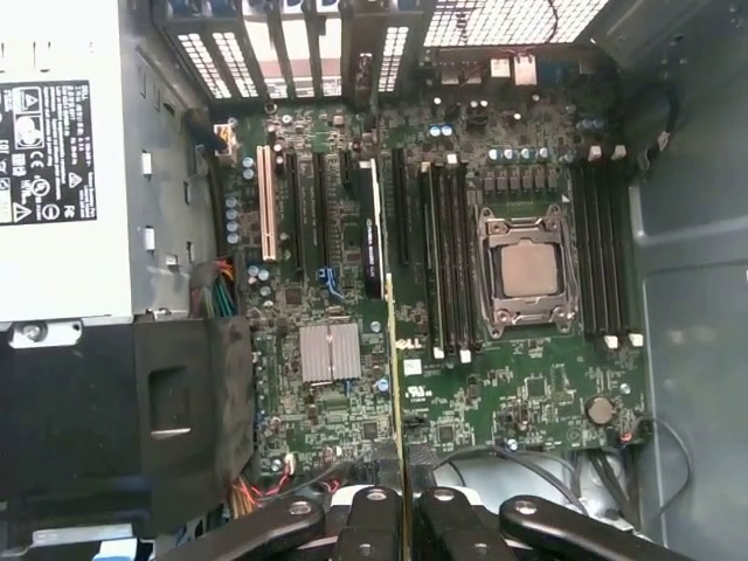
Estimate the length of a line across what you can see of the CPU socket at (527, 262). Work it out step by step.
Actual span ≈ 8.3 cm
Edge pixels: (524, 218), (532, 324)
Span in the image = √((532 - 524)² + (324 - 218)²) = 106 px
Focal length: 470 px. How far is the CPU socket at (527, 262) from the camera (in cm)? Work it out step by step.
Distance = focal length · actual span / span in the image = 470 · 8.3 / 106 = 36.8 cm
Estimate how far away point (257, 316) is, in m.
0.352
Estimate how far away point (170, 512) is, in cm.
21.4
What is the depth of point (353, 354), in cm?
34.7
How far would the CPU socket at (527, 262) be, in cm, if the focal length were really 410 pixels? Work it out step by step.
Distance = focal length · actual span / span in the image = 410 · 8.3 / 106 = 32.1 cm
